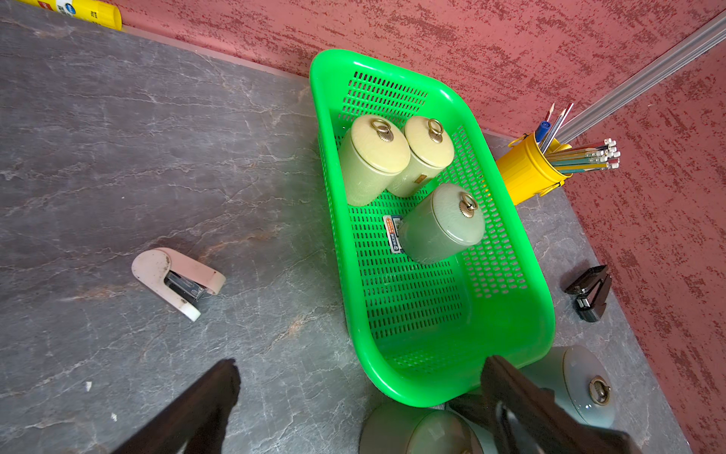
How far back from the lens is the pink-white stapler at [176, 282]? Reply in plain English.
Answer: The pink-white stapler at [176, 282] sits about 22.3 cm away.
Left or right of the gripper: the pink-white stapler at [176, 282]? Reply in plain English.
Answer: left
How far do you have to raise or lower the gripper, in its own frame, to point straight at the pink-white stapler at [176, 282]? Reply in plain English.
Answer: In gripper coordinates, the vertical correction needed to align with the pink-white stapler at [176, 282] is 5.5 cm down.
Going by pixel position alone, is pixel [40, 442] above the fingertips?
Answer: No.
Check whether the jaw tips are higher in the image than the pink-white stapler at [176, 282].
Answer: No.
